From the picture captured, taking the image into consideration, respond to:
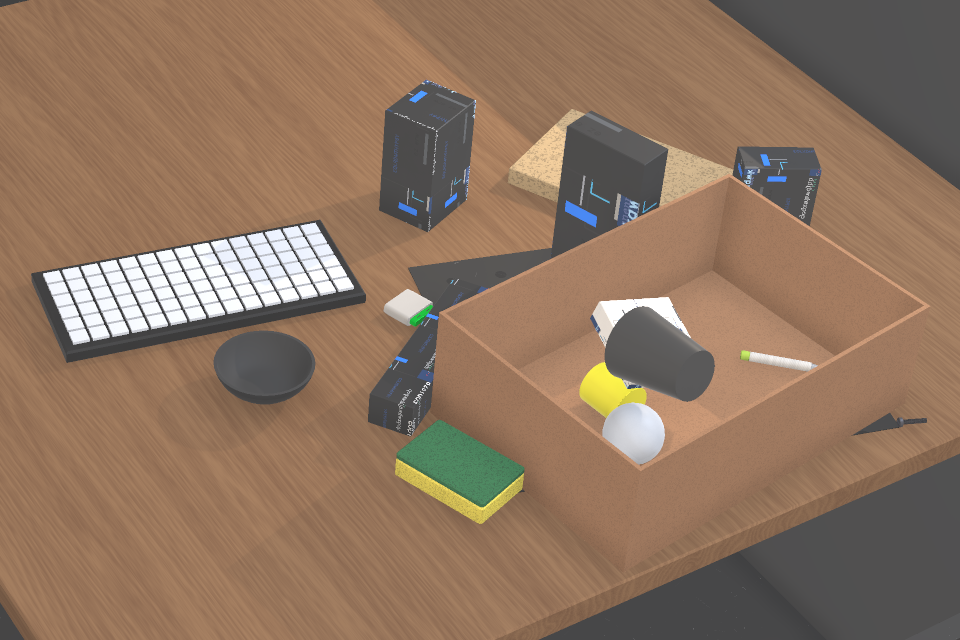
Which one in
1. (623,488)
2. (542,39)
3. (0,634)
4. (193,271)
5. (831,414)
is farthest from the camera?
(0,634)

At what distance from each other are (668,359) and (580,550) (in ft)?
0.605

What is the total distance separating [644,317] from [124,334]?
49.9cm

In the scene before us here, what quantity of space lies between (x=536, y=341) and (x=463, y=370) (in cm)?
14.1

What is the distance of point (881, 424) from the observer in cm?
209.3

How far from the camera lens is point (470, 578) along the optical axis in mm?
1891

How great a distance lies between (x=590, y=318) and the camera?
2.079 metres

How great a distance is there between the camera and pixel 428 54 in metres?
2.546

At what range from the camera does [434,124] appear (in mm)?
2206

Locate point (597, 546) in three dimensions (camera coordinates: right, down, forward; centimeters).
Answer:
(10.3, 19.8, 192.6)

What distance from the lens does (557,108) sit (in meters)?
2.478

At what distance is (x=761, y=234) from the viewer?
7.152 ft

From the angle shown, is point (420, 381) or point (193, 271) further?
point (193, 271)

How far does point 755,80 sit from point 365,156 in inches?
19.34

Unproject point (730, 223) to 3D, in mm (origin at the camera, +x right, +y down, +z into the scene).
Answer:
(252, -97, 2209)

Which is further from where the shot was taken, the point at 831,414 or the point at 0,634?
the point at 0,634

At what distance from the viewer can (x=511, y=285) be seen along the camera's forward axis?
6.650ft
